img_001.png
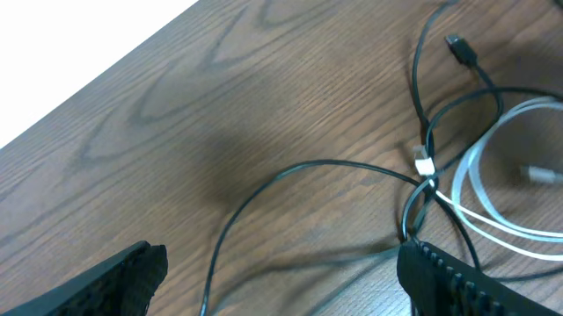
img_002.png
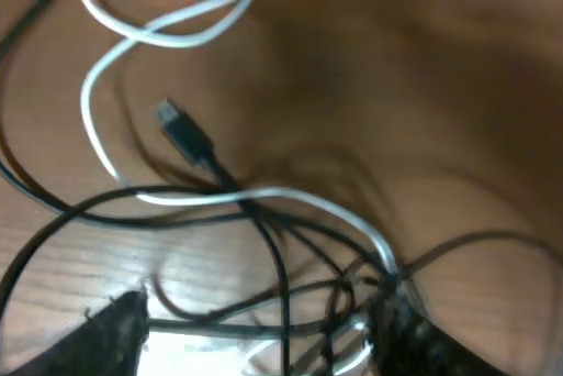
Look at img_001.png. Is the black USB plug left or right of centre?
Right.
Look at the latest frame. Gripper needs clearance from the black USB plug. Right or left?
Right.
